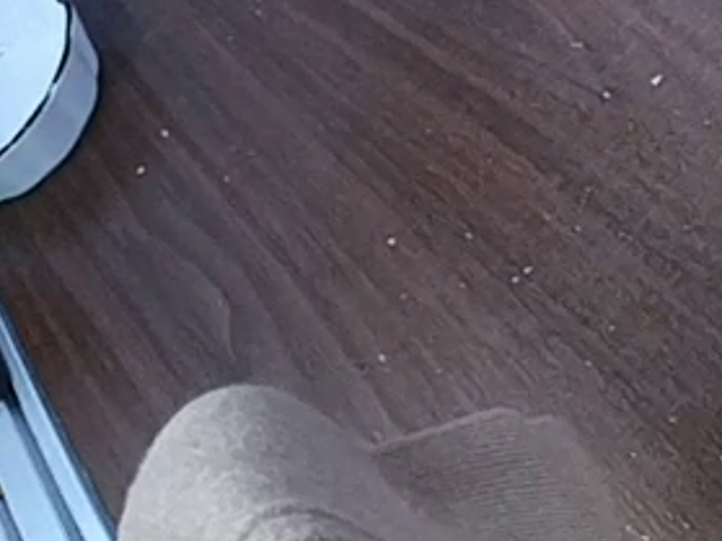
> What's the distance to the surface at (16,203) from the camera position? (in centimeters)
45.0 cm.
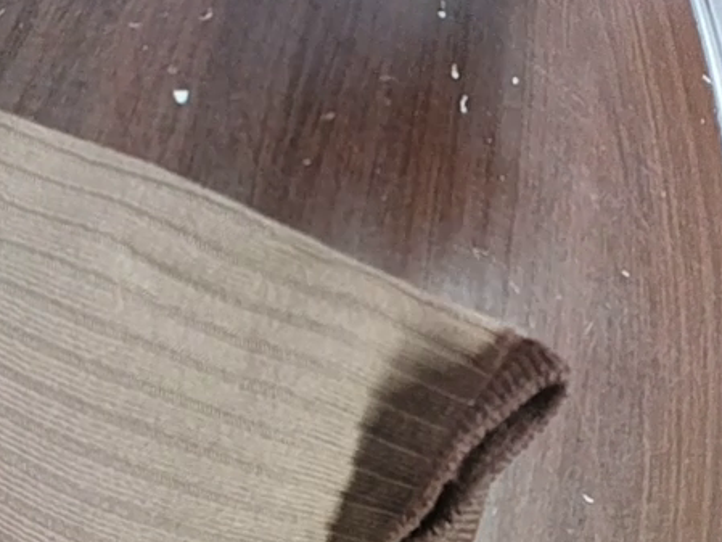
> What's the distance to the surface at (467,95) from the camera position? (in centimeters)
13.3 cm.
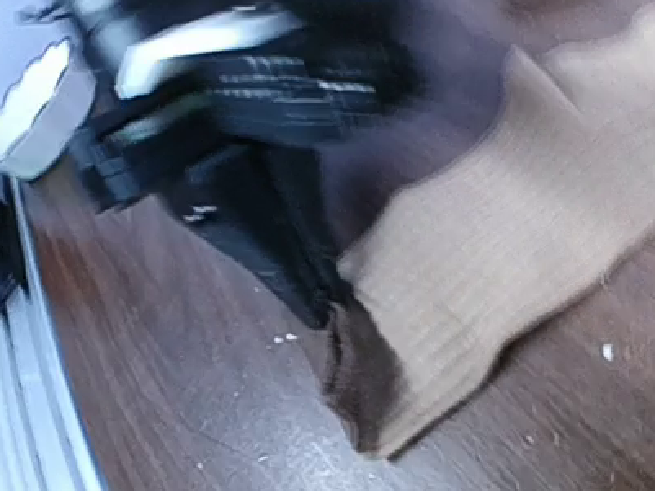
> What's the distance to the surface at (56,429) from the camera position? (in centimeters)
28.0 cm.
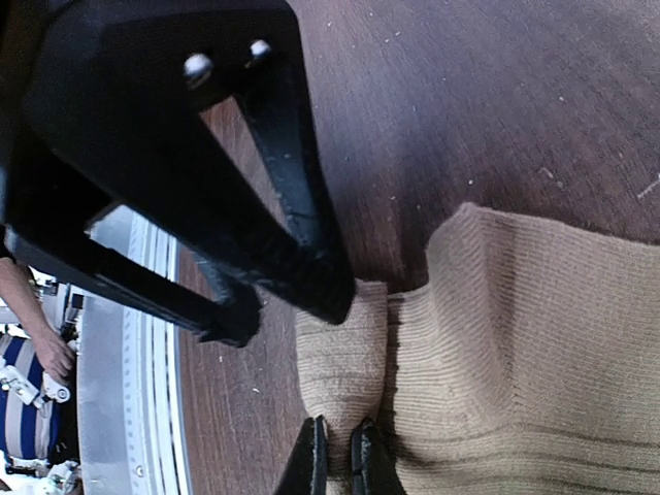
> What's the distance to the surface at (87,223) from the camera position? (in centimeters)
7.5 cm.
